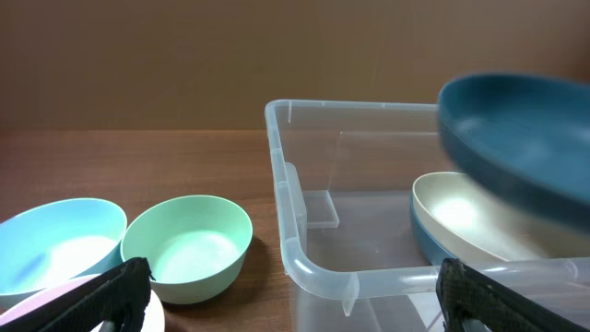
<question>So, the green bowl at <189, 234> or the blue bowl at <60, 239>, which would you say is closer to the gripper's fingertips?</question>
<answer>the green bowl</answer>
<question>Which direction, right or left, would a robot push the container at <353, 148> to get it to the blue bowl at <60, 239>?</question>
<answer>left</answer>
<question>Should the green bowl at <189, 234> go down or up in the frame in order to reach the container at <353, 148>?</question>
<answer>up</answer>
